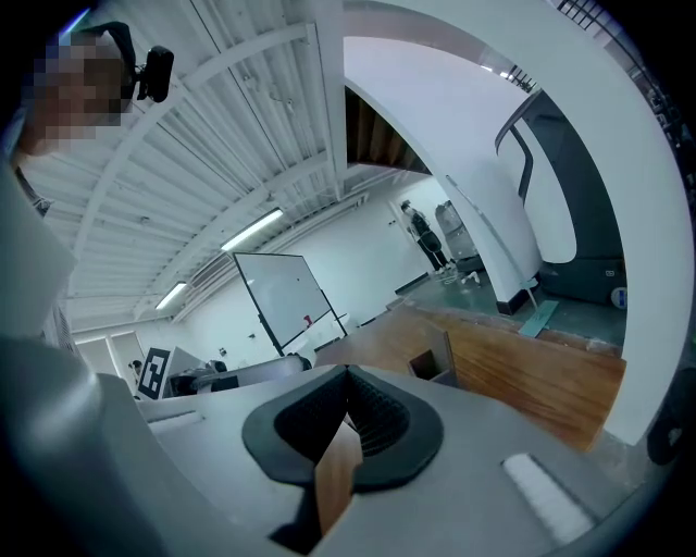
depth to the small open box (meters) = 0.27
